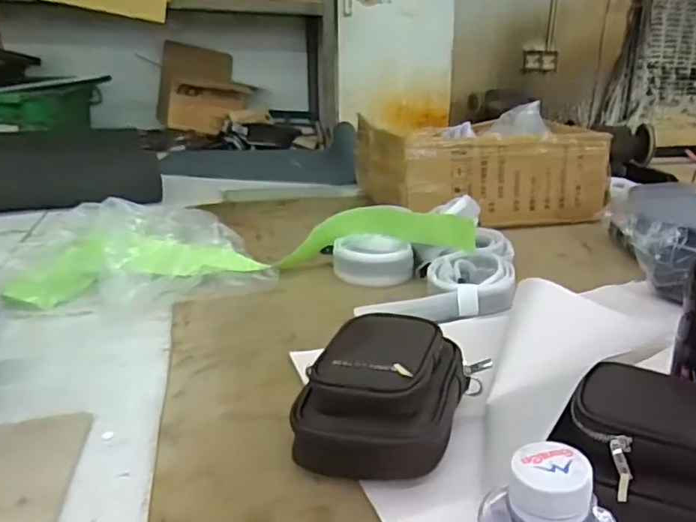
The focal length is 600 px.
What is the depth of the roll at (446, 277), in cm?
79.9
